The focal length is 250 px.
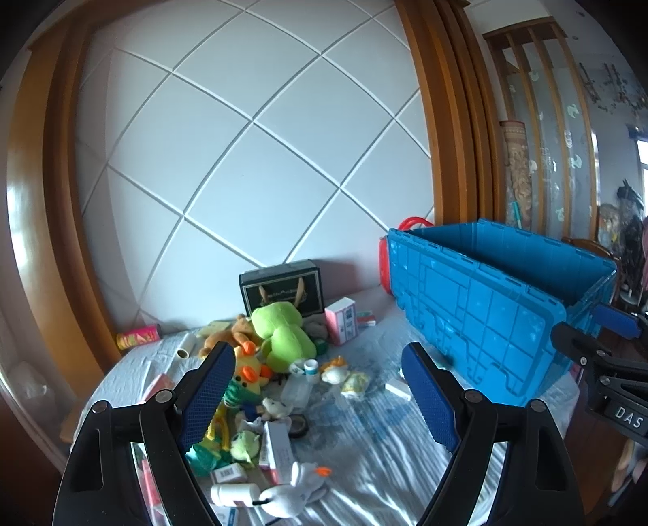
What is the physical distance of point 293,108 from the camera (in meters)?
0.779

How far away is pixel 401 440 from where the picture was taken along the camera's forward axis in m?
0.393

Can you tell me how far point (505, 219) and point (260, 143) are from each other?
51.10 inches

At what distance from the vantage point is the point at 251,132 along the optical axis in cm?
77.1

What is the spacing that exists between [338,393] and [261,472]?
265 mm

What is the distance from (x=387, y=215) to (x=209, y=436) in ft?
3.272

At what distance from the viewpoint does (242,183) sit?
2.694 ft

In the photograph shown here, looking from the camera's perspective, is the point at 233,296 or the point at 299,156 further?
the point at 233,296

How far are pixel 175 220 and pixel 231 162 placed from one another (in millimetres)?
289

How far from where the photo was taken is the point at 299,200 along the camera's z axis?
35.47 inches

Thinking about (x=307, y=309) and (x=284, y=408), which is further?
(x=307, y=309)

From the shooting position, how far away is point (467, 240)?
78.6 centimetres

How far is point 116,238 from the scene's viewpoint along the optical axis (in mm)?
720

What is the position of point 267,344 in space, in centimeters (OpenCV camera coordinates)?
(-13.9, 18.1, 64.1)

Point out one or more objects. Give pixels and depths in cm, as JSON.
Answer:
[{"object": "yellow duck plush", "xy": [249, 372], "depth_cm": 51.3}, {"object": "pink carton", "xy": [342, 325], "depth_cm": 71.0}, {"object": "white goose plush", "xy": [296, 484], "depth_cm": 29.0}, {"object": "black box", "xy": [281, 289], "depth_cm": 84.2}, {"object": "green plush", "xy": [284, 331], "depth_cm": 62.9}, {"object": "pink tube", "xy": [139, 334], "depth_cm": 77.4}]

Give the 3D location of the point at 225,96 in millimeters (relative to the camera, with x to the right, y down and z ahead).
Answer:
(-345, -659, 692)

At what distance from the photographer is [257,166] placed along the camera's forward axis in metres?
0.818

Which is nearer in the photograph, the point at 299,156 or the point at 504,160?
the point at 299,156
